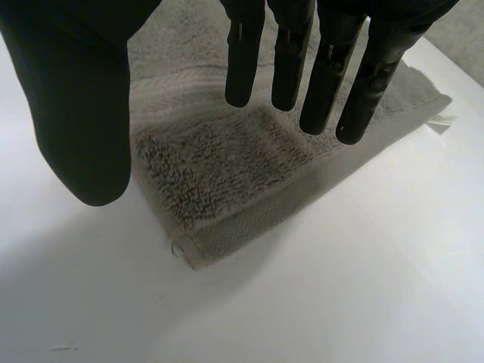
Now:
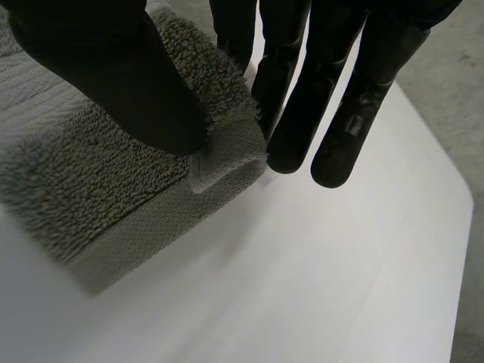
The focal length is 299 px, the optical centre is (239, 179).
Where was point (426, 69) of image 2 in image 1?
out of view
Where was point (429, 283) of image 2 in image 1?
out of view
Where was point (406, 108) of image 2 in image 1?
out of view
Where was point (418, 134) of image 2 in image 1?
out of view
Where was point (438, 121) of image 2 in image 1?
out of view
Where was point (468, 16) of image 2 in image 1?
out of view
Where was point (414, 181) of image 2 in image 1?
out of view
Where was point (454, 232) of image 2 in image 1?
out of view
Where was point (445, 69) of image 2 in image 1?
out of view
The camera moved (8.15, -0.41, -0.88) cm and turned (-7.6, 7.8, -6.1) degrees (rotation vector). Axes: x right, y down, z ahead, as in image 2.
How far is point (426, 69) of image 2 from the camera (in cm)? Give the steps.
Same point in image 1: out of view, so can't triangulate
Depth ≈ 55.0 cm
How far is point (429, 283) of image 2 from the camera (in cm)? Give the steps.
Same point in image 1: out of view, so can't triangulate
Depth ≈ 36.1 cm
